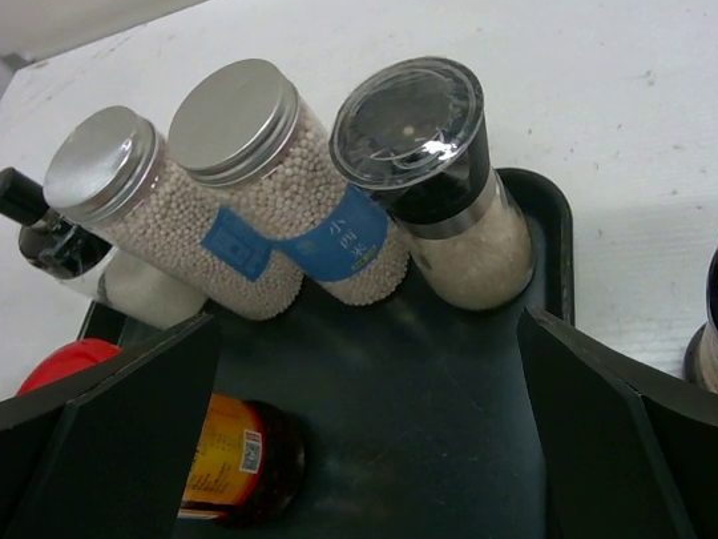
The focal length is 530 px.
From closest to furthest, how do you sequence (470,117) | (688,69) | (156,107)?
(470,117) → (688,69) → (156,107)

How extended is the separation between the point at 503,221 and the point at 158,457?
17.8 cm

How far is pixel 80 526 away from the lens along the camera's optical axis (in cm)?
8.5

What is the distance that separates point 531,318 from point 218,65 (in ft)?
1.556

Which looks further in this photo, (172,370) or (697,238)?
(697,238)

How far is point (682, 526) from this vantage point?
0.215 feet

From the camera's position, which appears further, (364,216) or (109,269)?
(109,269)

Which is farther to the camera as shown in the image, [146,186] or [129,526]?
[146,186]

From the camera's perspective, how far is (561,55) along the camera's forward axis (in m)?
0.341

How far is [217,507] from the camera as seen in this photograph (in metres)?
0.244

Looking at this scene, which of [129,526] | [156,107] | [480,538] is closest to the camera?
[129,526]

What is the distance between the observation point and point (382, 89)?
0.670 feet

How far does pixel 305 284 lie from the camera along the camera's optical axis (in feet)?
1.151

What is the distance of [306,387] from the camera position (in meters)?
0.316

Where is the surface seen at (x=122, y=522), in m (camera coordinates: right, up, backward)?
(-0.043, -0.046, -0.098)

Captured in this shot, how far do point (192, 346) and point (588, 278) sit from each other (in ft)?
0.705

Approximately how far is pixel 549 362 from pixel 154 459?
88 millimetres

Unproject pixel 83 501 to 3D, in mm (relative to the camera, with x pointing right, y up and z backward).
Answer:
(-44, -37, -86)

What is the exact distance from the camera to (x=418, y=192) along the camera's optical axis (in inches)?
7.43

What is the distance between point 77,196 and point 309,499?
19.1 centimetres

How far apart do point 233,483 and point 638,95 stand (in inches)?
12.23

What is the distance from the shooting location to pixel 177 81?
21.13 inches

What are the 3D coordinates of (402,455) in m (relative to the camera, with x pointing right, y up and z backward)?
(0.023, -0.097, -0.273)
